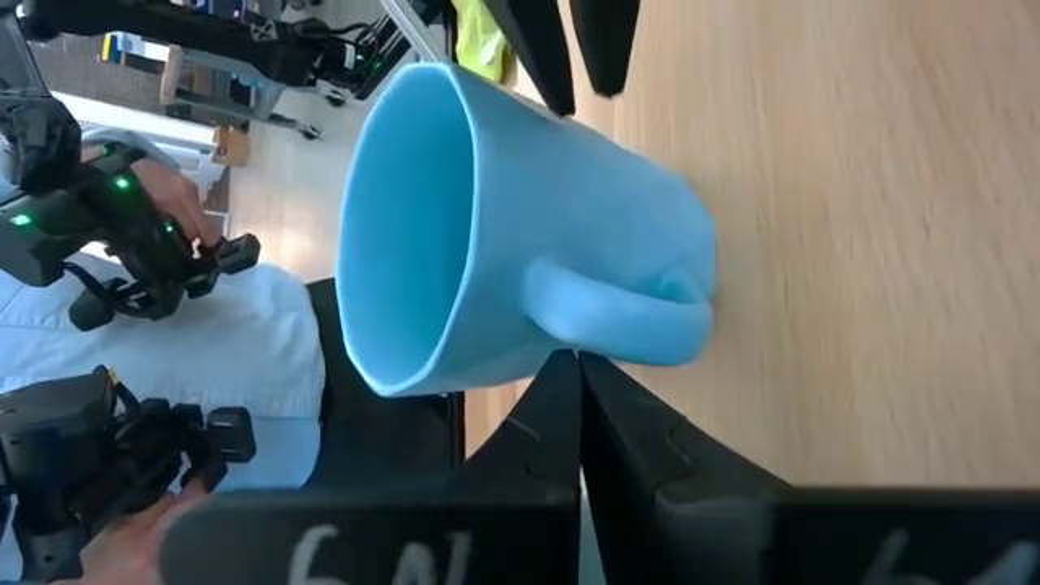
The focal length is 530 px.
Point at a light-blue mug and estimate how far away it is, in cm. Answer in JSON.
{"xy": [528, 241], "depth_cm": 10.5}
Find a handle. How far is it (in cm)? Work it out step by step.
Position in the image: (637, 327)
Edges: (523, 293), (705, 342)
Apparent size = √((705 − 523)² + (342 − 293)²) = 188 px
Real size ≈ 3.9 cm
Distance from the camera = focal length × real size ÷ apparent size = 530 × 3.9 ÷ 188 = 11.0 cm
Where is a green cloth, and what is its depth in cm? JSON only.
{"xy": [481, 47], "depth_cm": 54.6}
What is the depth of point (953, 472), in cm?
11.4
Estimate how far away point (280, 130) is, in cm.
389.2
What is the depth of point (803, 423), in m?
0.140
